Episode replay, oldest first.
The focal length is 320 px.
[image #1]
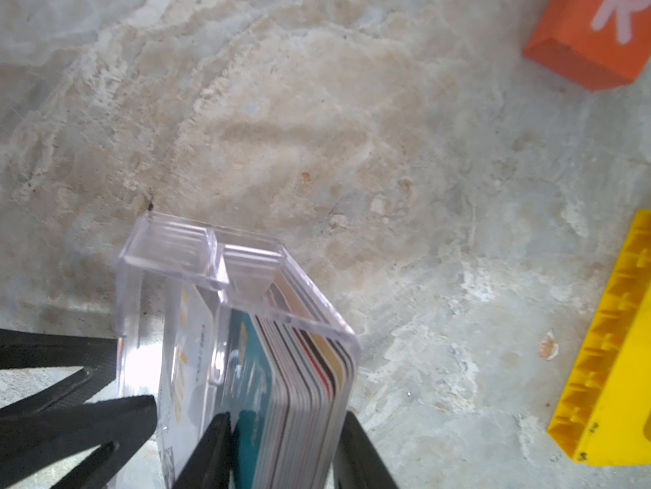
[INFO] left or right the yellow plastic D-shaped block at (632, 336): Right.
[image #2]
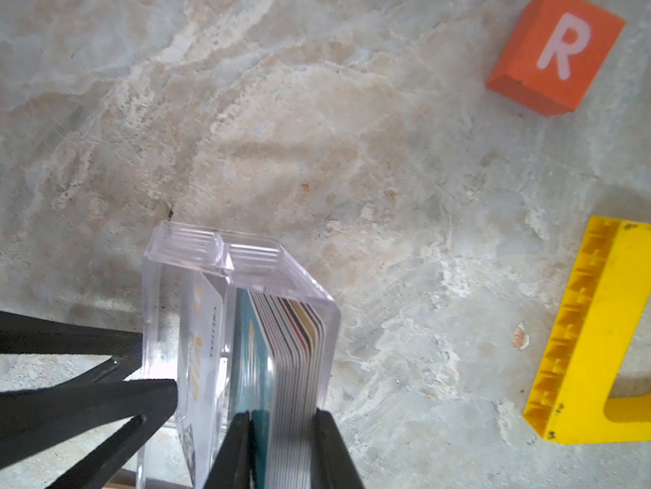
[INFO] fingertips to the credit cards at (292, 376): 23 mm.
